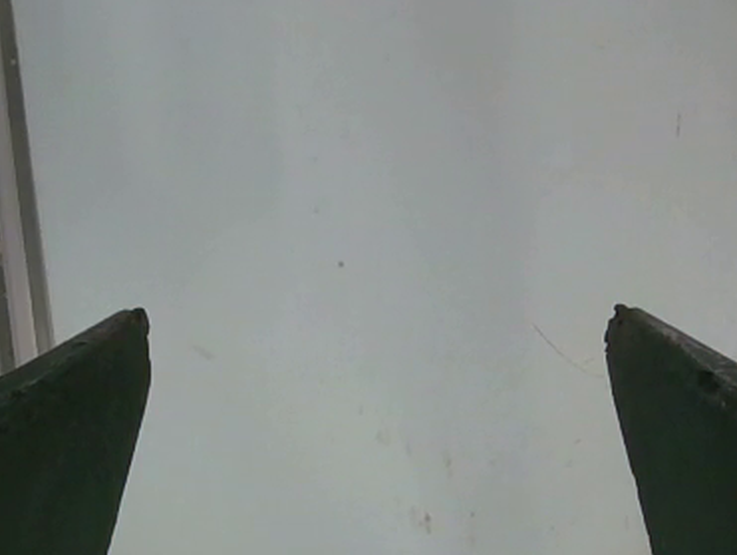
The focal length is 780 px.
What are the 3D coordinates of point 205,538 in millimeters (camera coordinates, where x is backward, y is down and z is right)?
(-384, 126, -79)

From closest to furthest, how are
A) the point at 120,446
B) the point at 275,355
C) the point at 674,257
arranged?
the point at 120,446 → the point at 674,257 → the point at 275,355

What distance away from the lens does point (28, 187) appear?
371mm

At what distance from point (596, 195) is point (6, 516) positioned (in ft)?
0.948

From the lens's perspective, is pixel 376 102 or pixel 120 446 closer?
pixel 120 446

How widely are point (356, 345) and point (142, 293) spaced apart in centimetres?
10.4

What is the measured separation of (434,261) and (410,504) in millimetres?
115

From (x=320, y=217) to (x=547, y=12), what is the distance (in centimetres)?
13.4

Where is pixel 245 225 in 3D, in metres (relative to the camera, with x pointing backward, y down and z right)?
(-0.358, -0.024, -0.057)

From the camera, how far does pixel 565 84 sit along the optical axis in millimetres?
332

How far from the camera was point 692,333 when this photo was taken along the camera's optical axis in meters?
0.342

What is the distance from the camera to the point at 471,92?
13.27 inches

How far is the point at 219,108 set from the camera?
35.1cm

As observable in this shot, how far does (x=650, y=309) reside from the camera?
13.50 inches

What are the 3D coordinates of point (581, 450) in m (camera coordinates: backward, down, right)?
(-0.356, 0.079, 0.097)

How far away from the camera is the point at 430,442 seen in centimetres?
36.4

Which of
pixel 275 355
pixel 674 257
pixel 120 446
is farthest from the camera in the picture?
pixel 275 355

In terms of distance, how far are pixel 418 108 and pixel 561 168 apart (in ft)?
0.224

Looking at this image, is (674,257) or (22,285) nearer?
(674,257)

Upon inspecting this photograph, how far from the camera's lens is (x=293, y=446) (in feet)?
1.221

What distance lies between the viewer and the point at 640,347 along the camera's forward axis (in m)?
0.130
